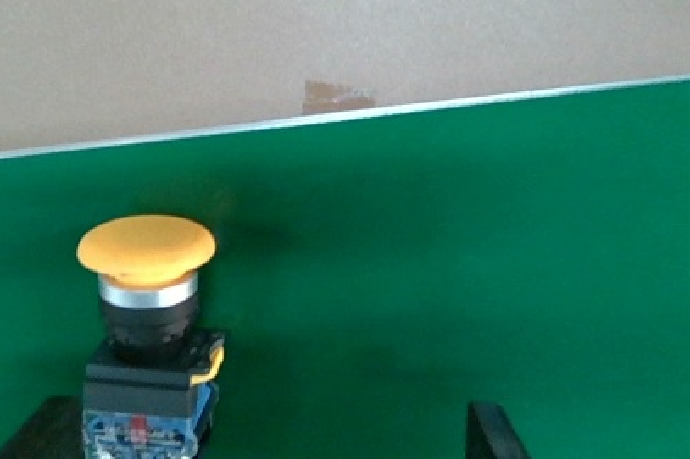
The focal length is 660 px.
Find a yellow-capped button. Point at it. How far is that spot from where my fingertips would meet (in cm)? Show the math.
Where the fingertips would meet: pixel (279, 419), depth ≈ 16.4 cm
Yellow-capped button: pixel (143, 249), depth ≈ 18.6 cm
Ahead = object depth − fingertip depth = 18.6 − 16.4 = 2.2 cm
Right of the fingertips ≈ -4.0 cm
Down from the fingertips ≈ -4.0 cm
Distance = √(ahead² + right² + down²) = √(2.2² + (-4.0)² + (-4.0)²) = 6.1 cm
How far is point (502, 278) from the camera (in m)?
0.20
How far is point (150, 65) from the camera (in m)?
0.27
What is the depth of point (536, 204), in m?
0.20
